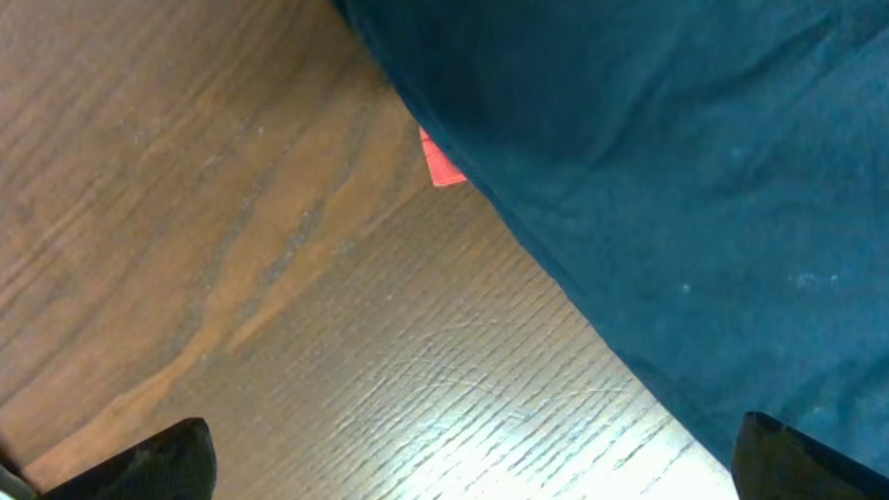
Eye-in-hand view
Where is the navy garment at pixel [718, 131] left-right relative to the gripper fingers, and how far (cm)?
right 9.5
Robot self-check: advance 9 cm in gripper direction; still short of the navy garment? True or false?
true
